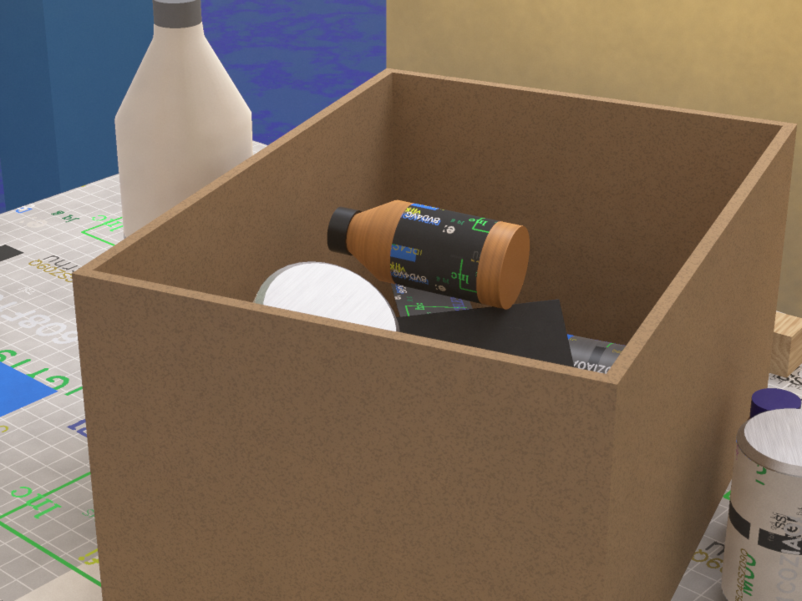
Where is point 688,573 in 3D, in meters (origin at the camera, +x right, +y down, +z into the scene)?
(0.176, 0.167, 0.985)

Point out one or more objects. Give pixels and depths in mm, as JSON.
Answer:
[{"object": "bottle", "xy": [435, 250], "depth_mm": 995}]

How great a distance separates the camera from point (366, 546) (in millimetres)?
842

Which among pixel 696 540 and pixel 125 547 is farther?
pixel 696 540

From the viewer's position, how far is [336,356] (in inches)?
31.56

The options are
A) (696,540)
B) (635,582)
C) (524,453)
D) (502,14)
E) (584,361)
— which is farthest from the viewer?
(502,14)

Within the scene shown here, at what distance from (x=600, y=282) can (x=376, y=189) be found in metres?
0.18

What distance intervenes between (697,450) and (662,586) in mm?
84

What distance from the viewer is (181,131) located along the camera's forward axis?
1005 mm

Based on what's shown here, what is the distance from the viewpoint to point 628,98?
1663 mm

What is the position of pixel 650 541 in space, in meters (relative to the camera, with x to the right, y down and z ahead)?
(0.135, 0.131, 0.873)

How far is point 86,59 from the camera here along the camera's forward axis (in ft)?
9.14

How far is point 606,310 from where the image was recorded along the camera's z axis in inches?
46.34

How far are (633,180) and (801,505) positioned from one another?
1.024ft

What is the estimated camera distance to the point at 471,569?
0.82 metres

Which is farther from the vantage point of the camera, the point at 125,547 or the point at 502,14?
the point at 502,14

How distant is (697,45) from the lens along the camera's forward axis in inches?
62.48

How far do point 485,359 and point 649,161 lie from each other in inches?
15.56
